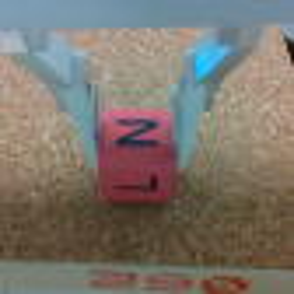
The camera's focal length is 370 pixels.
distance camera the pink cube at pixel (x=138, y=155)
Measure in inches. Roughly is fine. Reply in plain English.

The depth of the pink cube at pixel (x=138, y=155) is 7 in.

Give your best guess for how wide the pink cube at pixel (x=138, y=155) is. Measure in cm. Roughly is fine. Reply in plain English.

The span of the pink cube at pixel (x=138, y=155) from edge to edge is 3 cm.

